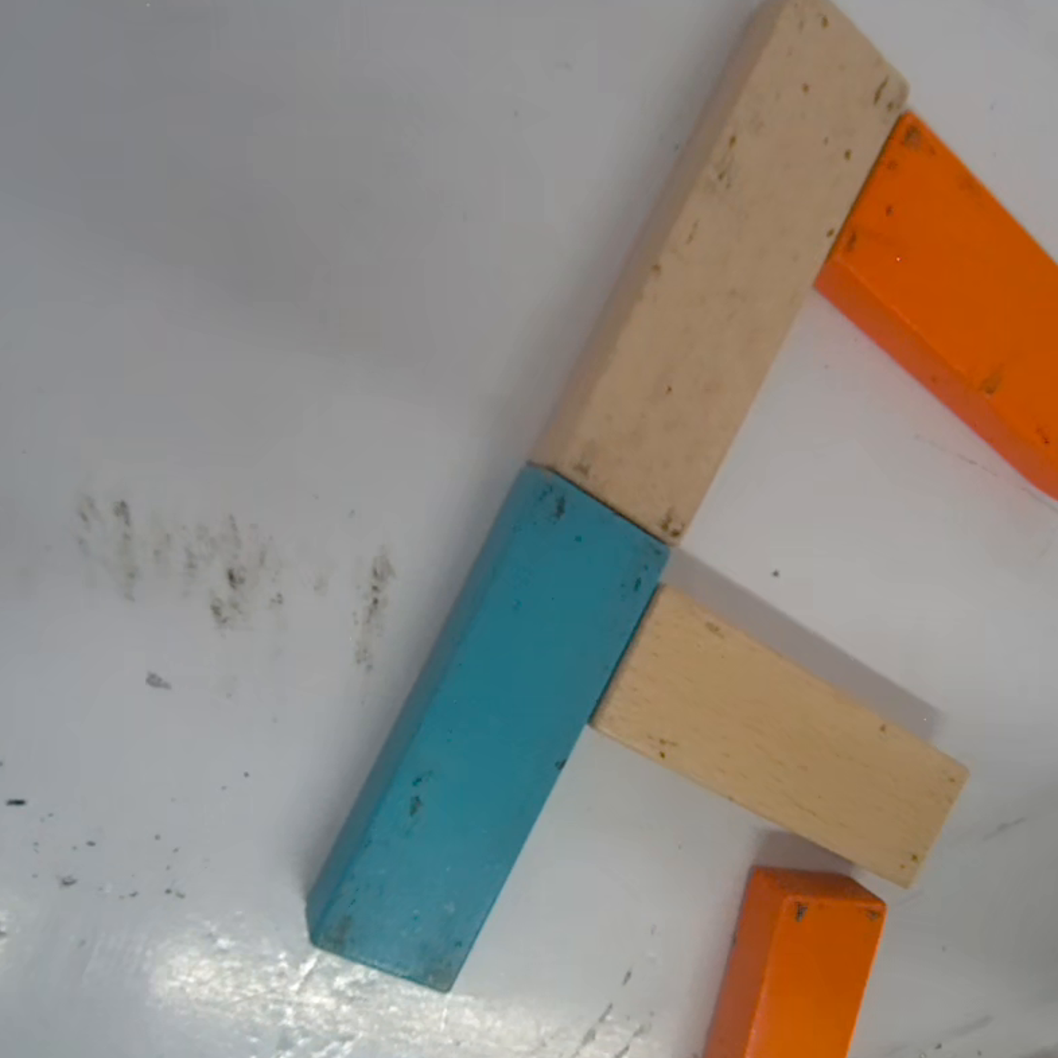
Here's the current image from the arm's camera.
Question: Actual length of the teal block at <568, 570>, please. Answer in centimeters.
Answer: About 8.9 cm

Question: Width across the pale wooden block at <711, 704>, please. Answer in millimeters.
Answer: About 29 mm

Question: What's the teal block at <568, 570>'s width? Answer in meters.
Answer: About 0.031 m

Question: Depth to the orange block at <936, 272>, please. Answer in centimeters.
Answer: About 17.4 cm

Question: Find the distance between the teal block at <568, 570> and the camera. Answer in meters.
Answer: About 0.162 m

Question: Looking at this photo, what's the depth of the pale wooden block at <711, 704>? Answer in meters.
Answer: About 0.178 m

